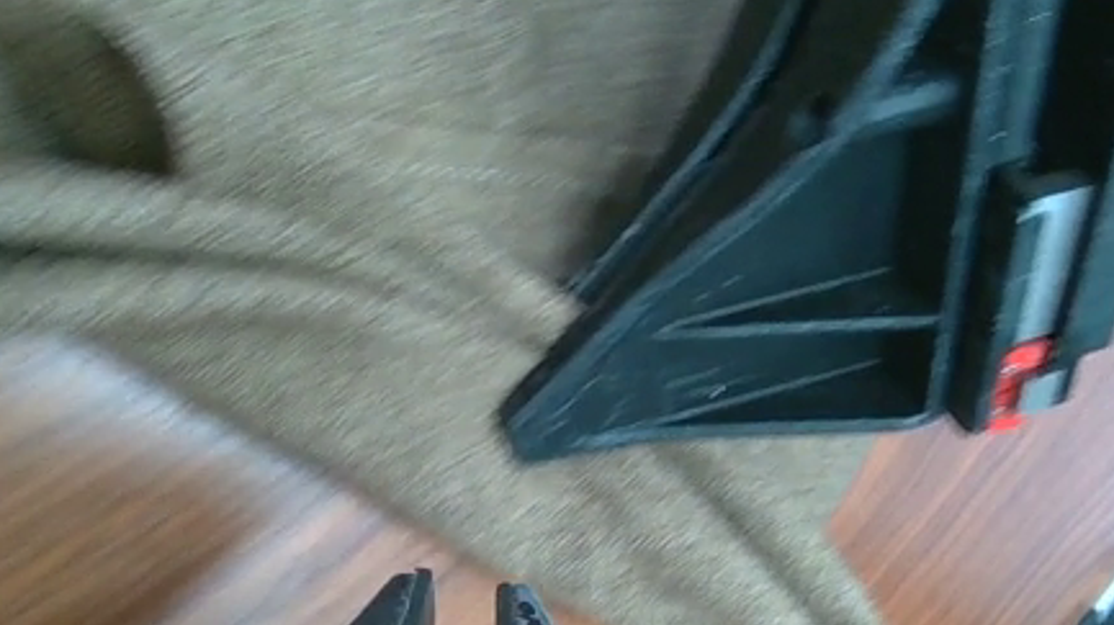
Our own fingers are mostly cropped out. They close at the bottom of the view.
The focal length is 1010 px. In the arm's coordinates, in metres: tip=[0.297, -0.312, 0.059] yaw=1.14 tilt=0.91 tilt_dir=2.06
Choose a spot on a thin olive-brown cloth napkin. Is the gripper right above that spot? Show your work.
Thin olive-brown cloth napkin: at (271, 106)
Spot straight below the gripper: (314, 537)
Offset right in the picture: about -0.008 m
Offset up in the picture: about 0.075 m
Picture right, in the arm's axes = (cos(yaw), sin(yaw)) = (cos(1.14), sin(1.14)) = (0.418, 0.909)
Picture up, in the arm's axes = (-sin(yaw), cos(yaw)) = (-0.909, 0.418)
Move = offset right * picture right + offset up * picture up = -0.008 * (0.418, 0.909) + 0.075 * (-0.909, 0.418) = (-0.072, 0.024) m
New position = tip + move = (0.297, -0.312) + (-0.072, 0.024) = (0.225, -0.288) m
Distance to move = sqrt((-0.072)^2 + 0.024^2) = 0.076 m
Lined up (within 0.02 m)? 0.076 >= 0.02, so no
